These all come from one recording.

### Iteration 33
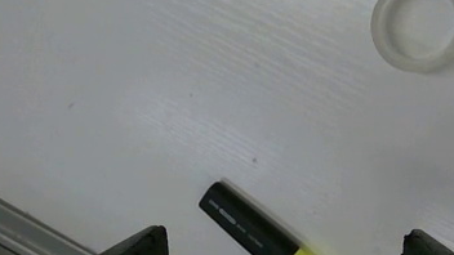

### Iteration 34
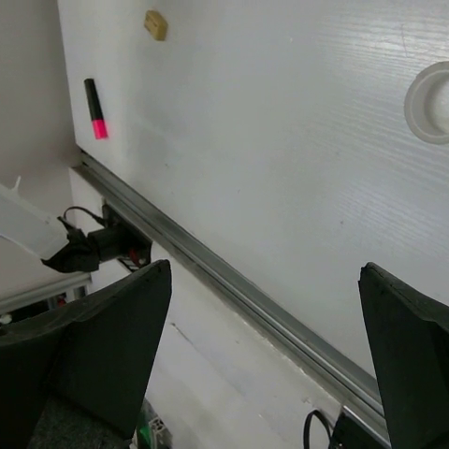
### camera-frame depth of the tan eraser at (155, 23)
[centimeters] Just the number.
44.9

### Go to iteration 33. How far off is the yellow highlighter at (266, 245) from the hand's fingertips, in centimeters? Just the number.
19.1

